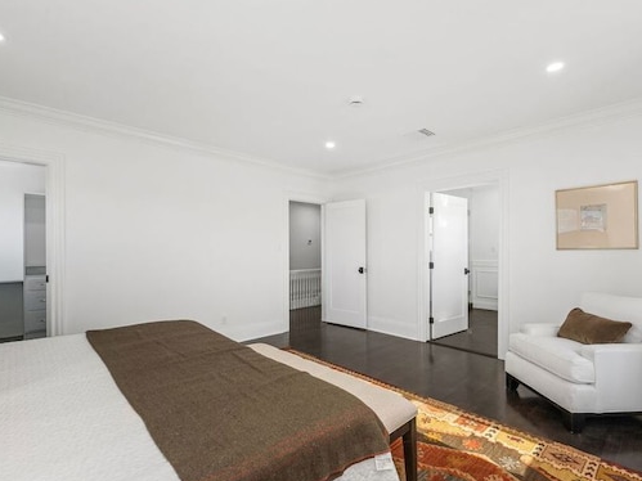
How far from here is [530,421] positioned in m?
2.39

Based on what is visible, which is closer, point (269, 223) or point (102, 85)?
point (102, 85)

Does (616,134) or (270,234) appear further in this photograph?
(270,234)

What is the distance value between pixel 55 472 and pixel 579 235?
406 cm

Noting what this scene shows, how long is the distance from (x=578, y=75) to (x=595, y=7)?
2.71 feet

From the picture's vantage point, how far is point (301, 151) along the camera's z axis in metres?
4.47

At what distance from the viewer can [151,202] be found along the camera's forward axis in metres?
3.93

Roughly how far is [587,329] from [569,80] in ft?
6.39

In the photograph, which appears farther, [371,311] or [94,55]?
[371,311]

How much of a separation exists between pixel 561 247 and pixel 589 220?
1.15 ft

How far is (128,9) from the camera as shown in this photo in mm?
1912

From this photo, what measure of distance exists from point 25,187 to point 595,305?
7.02 meters

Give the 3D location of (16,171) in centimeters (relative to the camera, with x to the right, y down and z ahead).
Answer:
(-425, -96, 493)

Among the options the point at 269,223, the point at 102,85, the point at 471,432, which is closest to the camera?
the point at 471,432

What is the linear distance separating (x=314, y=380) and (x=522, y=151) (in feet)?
11.4

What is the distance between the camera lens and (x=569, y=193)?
10.9 ft

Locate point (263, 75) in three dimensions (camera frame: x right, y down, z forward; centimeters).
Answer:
(-42, -123, 257)

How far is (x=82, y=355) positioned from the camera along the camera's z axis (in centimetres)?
207

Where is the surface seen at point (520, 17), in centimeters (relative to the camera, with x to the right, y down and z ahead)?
(113, -126, 189)

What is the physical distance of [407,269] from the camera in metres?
4.78

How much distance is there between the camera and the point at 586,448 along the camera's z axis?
6.72ft

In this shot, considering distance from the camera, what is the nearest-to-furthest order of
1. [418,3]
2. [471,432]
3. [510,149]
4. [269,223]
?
[418,3] → [471,432] → [510,149] → [269,223]

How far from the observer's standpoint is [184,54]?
232 centimetres
